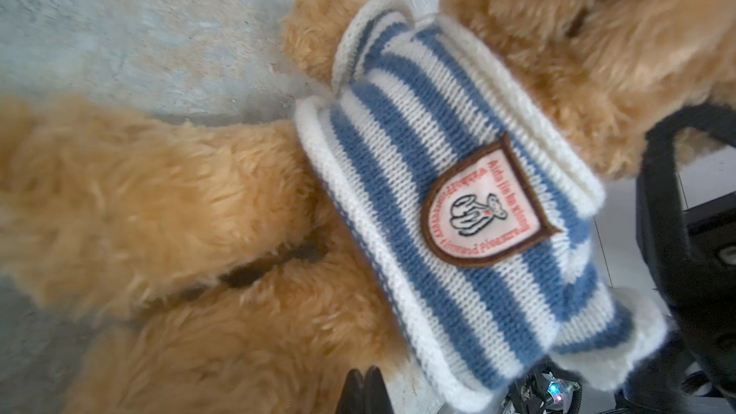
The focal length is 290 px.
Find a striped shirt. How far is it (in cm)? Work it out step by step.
Position in the image: (434, 99)
Edge pixels: (370, 260), (573, 151)
Apparent size = √((573 − 370)² + (260 − 151)²) = 230 px
Actual size ≈ 6.8 cm
Depth = focal length × actual size / apparent size = 290 × 6.8 / 230 = 8.6 cm
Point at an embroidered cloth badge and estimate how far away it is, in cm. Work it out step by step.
Position in the image: (483, 215)
Edge pixels: (425, 241), (529, 185)
Apparent size = √((529 − 425)² + (241 − 185)²) = 118 px
Actual size ≈ 3.5 cm
Depth = focal length × actual size / apparent size = 290 × 3.5 / 118 = 8.6 cm
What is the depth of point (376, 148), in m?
0.10
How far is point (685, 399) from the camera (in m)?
0.25
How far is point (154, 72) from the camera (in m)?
0.14
